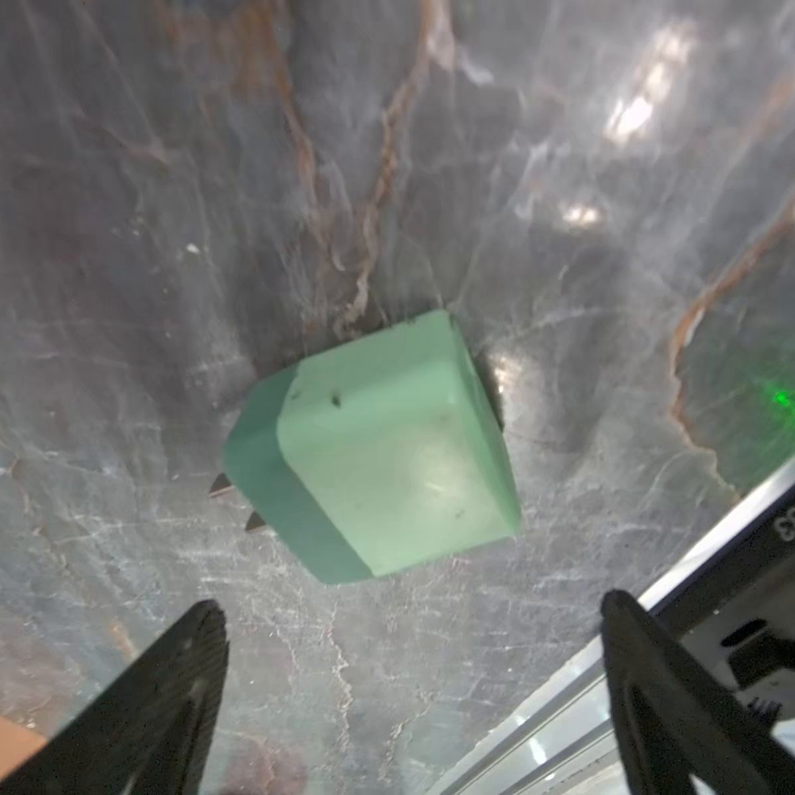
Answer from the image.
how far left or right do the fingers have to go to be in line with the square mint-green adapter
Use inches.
Best guess: 0.3 inches to the left.

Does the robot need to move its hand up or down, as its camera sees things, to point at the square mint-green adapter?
Head up to aim at the square mint-green adapter.

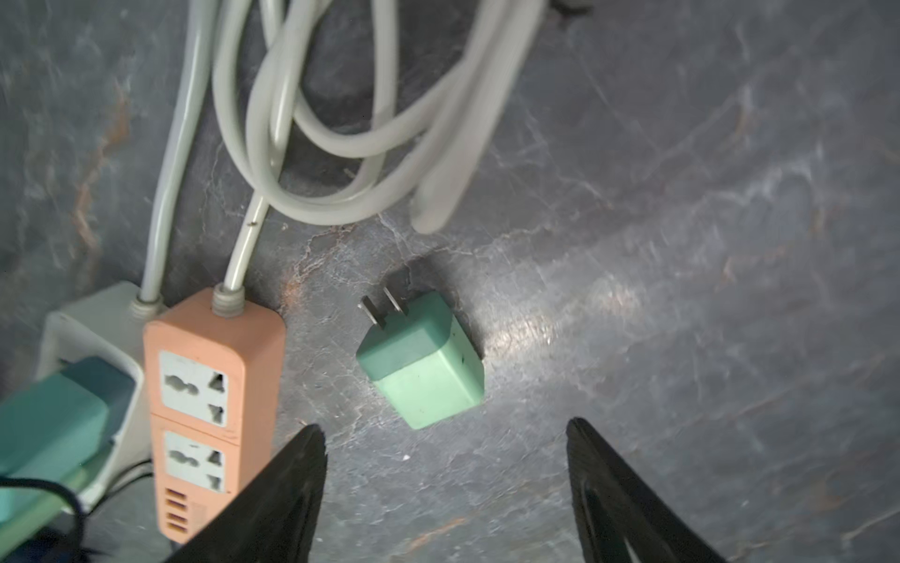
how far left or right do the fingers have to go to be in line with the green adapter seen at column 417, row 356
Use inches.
Best guess: 0.4 inches to the left.

